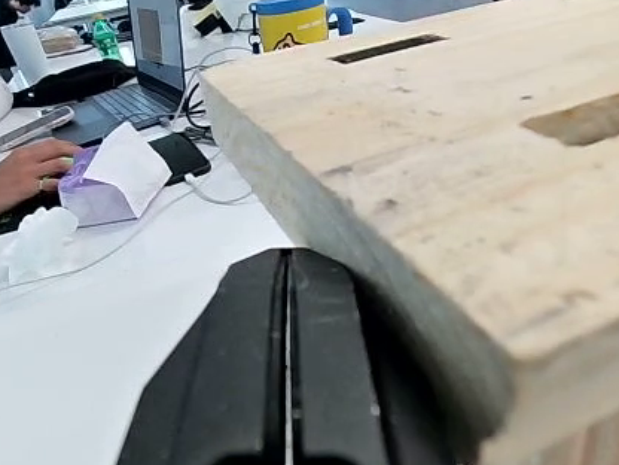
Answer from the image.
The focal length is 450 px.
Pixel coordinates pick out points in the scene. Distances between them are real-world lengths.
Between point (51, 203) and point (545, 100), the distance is 0.676 m.
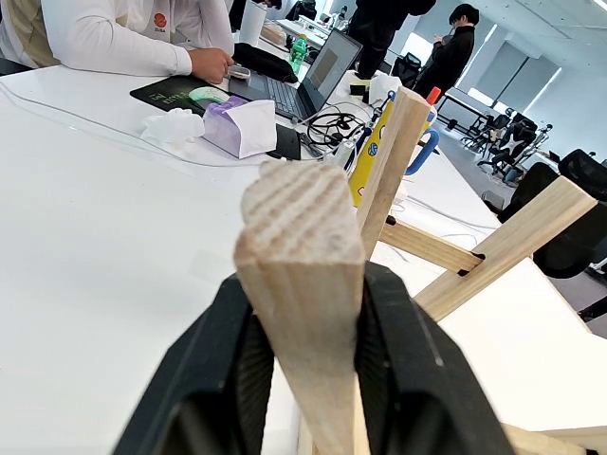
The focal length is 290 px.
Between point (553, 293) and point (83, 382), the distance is 0.862 m.
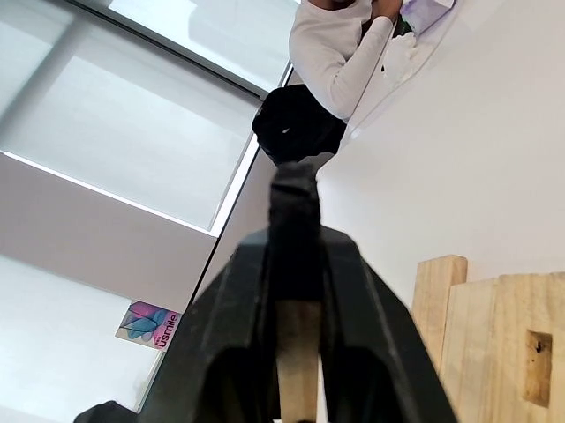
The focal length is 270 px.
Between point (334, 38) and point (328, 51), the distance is 0.057 m.
